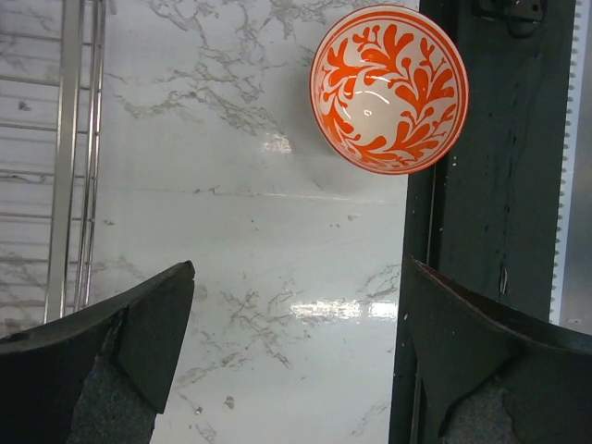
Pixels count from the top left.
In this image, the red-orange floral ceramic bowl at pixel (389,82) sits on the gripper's right.
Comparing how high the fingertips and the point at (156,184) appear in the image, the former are lower.
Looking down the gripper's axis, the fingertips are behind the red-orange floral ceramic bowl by 19 centimetres.
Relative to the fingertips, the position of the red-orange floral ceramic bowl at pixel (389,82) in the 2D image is higher.
